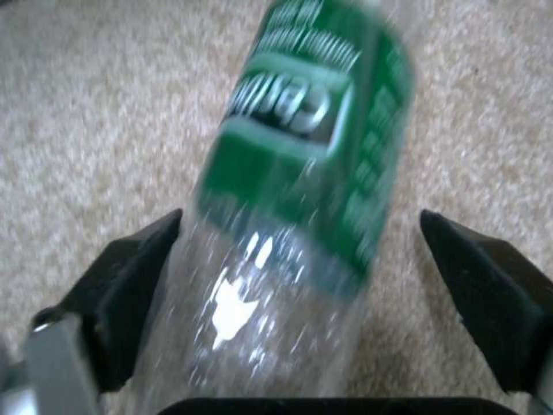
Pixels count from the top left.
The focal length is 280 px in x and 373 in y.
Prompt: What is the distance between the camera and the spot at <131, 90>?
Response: Close to 14.6 centimetres.

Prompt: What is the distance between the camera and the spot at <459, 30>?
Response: Close to 16.1 centimetres.

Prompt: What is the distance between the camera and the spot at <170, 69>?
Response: Close to 15.0 centimetres.

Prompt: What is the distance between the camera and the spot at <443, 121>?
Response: Close to 14.4 centimetres.

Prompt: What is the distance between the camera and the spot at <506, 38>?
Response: Close to 16.0 centimetres.

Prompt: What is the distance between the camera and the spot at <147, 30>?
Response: Close to 15.4 centimetres.

